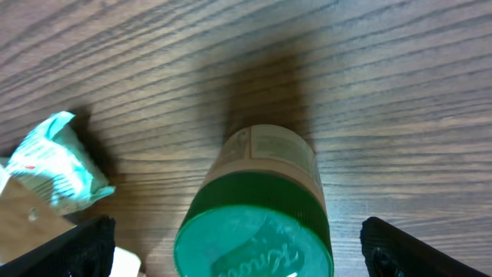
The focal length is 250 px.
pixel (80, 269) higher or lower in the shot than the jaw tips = Lower
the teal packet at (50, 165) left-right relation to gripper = Left
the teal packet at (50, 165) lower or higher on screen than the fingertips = Higher
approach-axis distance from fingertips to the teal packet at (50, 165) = 0.067 meters
